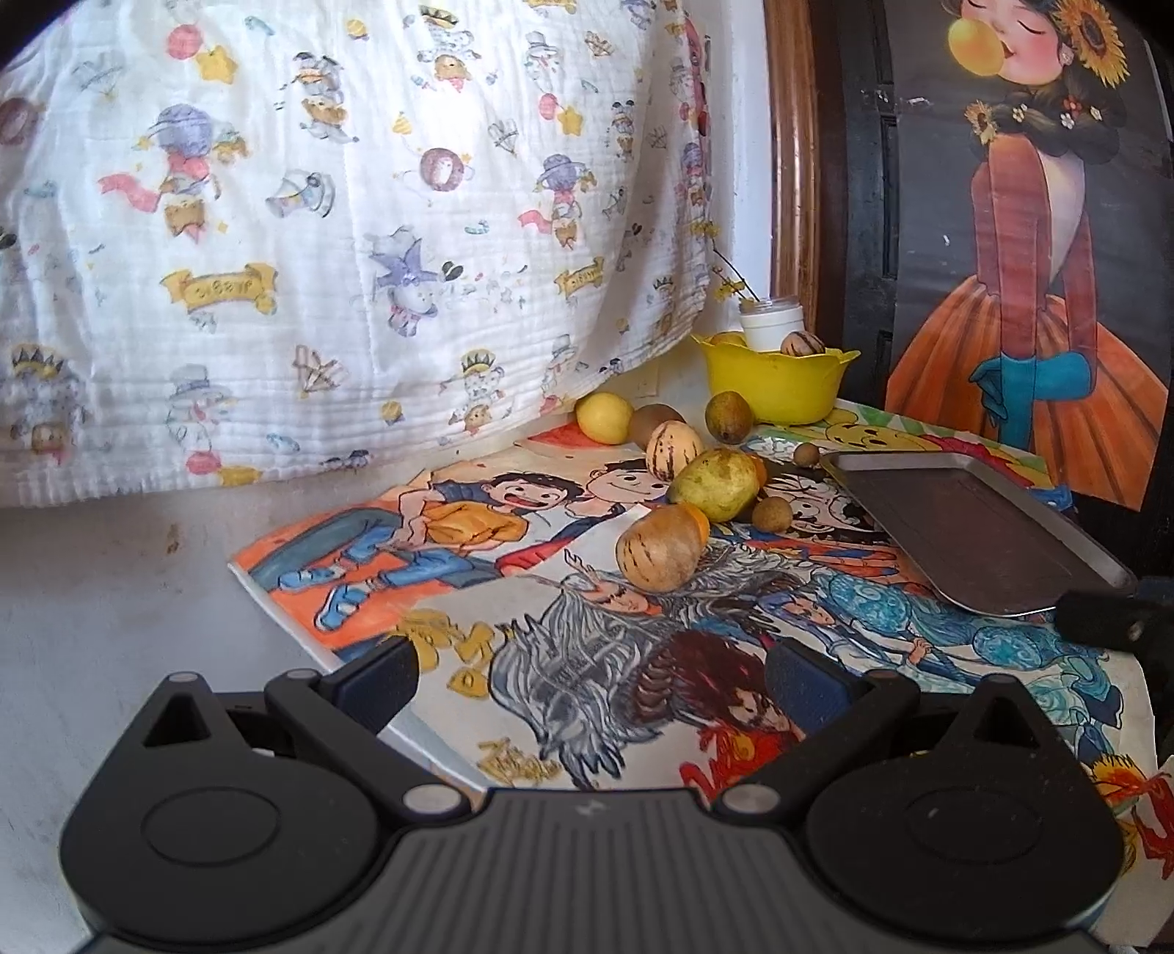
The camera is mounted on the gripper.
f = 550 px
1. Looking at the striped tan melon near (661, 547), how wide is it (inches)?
roughly 1.8 in
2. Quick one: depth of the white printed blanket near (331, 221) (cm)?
That's 27.0 cm.
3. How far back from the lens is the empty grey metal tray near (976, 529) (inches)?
Depth: 14.4 in.
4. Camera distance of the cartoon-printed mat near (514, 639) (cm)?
Maybe 23.7 cm.
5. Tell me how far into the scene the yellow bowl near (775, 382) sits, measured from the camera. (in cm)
58.9 cm, roughly.
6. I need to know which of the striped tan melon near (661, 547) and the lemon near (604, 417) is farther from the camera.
I'd go with the lemon.
